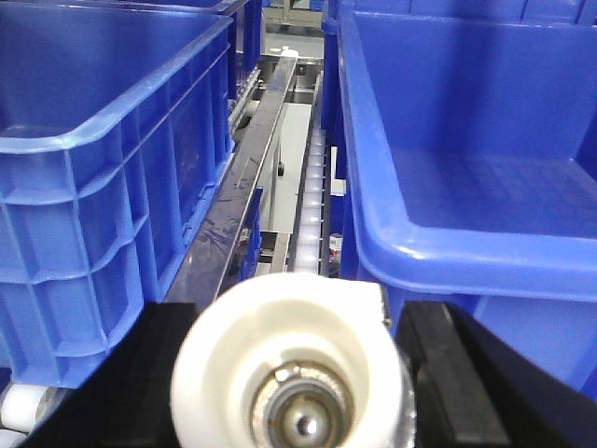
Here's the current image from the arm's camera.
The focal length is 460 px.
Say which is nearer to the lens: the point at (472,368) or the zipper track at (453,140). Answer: I can't spot any zipper track.
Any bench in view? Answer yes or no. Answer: No
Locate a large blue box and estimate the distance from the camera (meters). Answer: (466,149), 0.617 m
